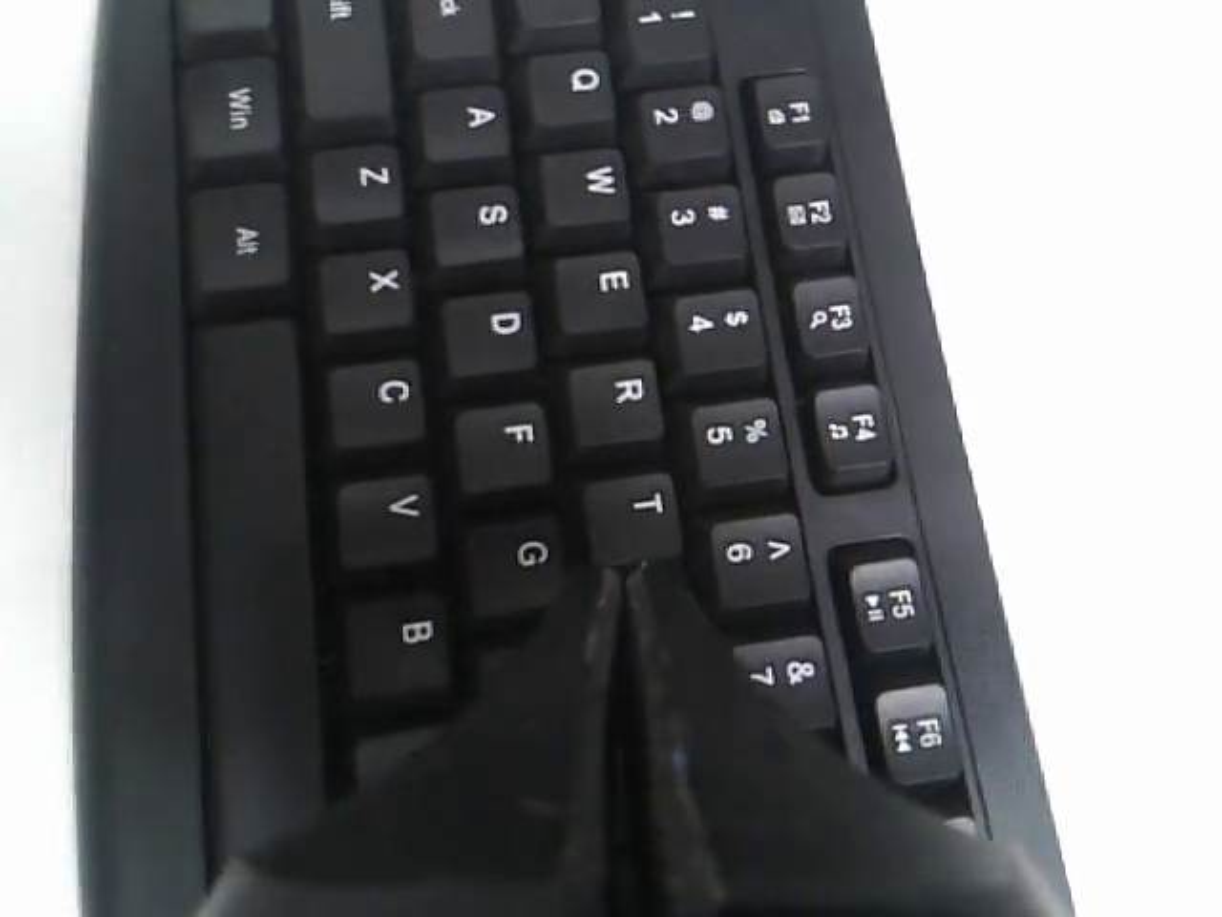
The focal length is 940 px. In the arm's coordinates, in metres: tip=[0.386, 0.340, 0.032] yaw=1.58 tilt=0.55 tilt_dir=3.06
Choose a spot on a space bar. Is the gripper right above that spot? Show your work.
Space bar: at (260, 654)
Where the gripper would land: (607, 670)
Error right in the picture ≈ -0.051 m
Error up in the picture ≈ 0.001 m
Picture right, in the arm's axes = (cos(yaw), sin(yaw)) = (cos(1.58), sin(1.58)) = (-0.009, 1.000)
Picture up, in the arm's axes = (-sin(yaw), cos(yaw)) = (-1.000, -0.009)
Move = error right × picture right + error up × picture up = -0.051 × (-0.009, 1.000) + 0.001 × (-1.000, -0.009) = (-0.001, -0.051) m
Target = tip + move = (0.386, 0.340) + (-0.001, -0.051) = (0.385, 0.289) m
Distance to move = √((-0.001)² + (-0.051)²) = 0.051 m
Lined up (within 0.02 m)? 0.051 ≥ 0.02, so no
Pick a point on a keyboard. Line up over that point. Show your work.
Keyboard: at (485, 297)
Where the gripper would land: (607, 670)
Error right in the picture ≈ -0.020 m
Error up in the picture ≈ 0.059 m
Picture right, in the arm's axes = (cos(yaw), sin(yaw)) = (cos(1.58), sin(1.58)) = (-0.009, 1.000)
Picture up, in the arm's axes = (-sin(yaw), cos(yaw)) = (-1.000, -0.009)
Move = error right × picture right + error up × picture up = -0.020 × (-0.009, 1.000) + 0.059 × (-1.000, -0.009) = (-0.059, -0.021) m
Target = tip + move = (0.386, 0.340) + (-0.059, -0.021) = (0.327, 0.319) m
Distance to move = √((-0.059)² + (-0.021)²) = 0.063 m
Lined up before moving (within 0.02 m)? 0.063 ≥ 0.02, so no
